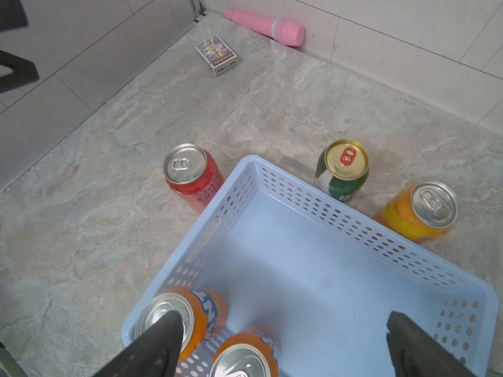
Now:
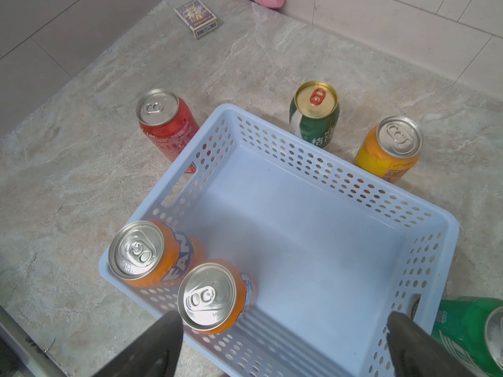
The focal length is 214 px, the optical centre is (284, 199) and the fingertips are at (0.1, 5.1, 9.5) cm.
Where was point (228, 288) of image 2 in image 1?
[260, 370]
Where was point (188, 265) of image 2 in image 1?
[213, 331]
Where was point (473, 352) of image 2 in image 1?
out of view
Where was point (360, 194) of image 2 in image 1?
[388, 251]
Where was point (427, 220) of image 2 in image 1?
[461, 285]
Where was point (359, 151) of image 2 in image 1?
[388, 207]
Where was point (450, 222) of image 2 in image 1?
[488, 294]
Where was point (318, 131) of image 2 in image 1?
[347, 190]
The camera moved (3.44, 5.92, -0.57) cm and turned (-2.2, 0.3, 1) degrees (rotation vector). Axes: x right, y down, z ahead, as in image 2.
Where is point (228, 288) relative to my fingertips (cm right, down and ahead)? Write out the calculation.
Match in image 1: (260, 370)
Lens distortion: small
Corrected for the turn = (260, 370) rotated by (2.2, -0.3, -1) degrees = (262, 357)
Disparity in y = 357 - 288 = 69 px
Pixels from centre = 357 - 199 = 158 px
Depth = (focal length * move down - pixels from centre * move ahead) / disparity = (214 * 5.92 - 158 * (-0.57)) / 69 = (1266.88 - (-90.06)) / 69 = 1356.94 / 69 = 19.7 cm
Right of the camera ~ -5.1 cm
Down from the camera ~ 7.6 cm
Offset = (right, down, depth) - fingertips = (-5.1, 7.6, 19.7) - (0.1, 5.1, 9.5) = (-5.2, 2.5, 10.2) cm
Between the fingers? no
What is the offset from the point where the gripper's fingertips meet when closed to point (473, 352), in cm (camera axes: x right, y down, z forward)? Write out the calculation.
Match in image 1: out of view, so can't triangulate
Depth ~ 19.0 cm
Right of the camera ~ 17.0 cm
Down from the camera ~ 12.7 cm
Offset = (right, down, depth) - fingertips = (17.0, 12.7, 19.0) - (0.1, 5.1, 9.5) = (16.9, 7.6, 9.5) cm
Between the fingers? no
